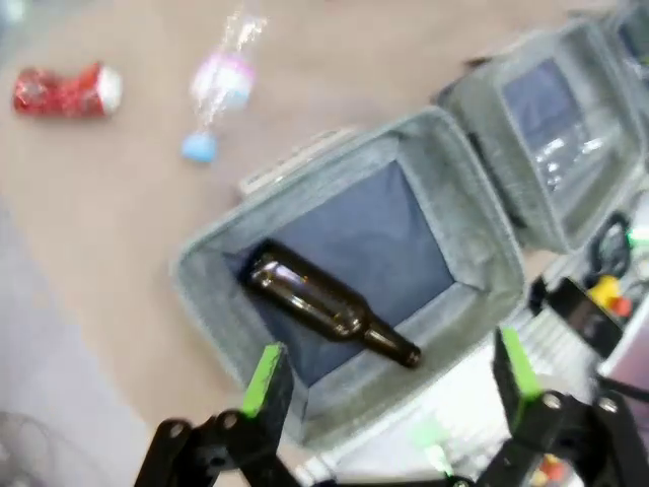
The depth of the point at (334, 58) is 37.5 cm.
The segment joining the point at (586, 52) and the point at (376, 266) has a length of 45.3 cm.
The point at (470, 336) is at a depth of 34.8 cm.
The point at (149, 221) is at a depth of 34.1 cm.
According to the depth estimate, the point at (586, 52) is 38.6 cm from the camera.
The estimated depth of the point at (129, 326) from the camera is 33.8 cm.
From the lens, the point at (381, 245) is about 38.9 cm away.
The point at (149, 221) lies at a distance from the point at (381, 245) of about 24.3 cm.
